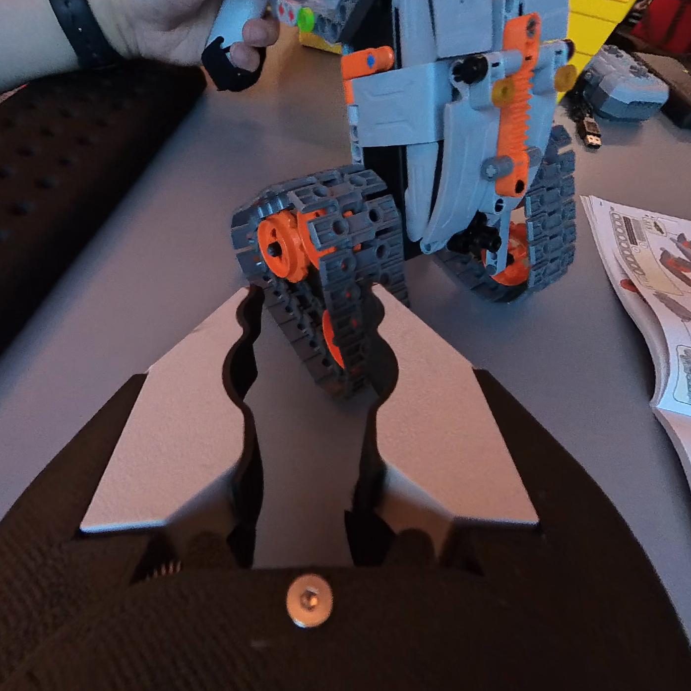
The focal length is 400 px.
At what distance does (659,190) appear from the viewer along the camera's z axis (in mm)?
354

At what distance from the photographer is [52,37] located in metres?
0.226

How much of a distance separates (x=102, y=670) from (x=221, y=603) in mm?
14

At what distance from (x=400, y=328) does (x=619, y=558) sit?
0.064m

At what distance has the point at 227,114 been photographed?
0.296m

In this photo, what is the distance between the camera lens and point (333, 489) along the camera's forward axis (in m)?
0.169

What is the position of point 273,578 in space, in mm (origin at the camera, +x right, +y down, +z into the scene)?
(-10, 30, 54)

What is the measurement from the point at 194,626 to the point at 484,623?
35 mm

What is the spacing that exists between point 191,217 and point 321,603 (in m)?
0.230

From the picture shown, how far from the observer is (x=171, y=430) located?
77 millimetres

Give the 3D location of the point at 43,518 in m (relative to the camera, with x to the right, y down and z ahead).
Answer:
(-0.049, 0.027, 0.062)

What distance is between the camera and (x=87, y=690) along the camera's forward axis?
43 mm

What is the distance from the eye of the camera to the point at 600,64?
404 millimetres

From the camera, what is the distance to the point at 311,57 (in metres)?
0.371

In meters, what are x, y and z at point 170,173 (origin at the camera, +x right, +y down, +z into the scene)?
(-0.117, -0.115, 0.249)

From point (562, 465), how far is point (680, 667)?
2.9 cm

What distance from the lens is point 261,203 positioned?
156 mm

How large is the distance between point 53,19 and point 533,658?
13.98 inches
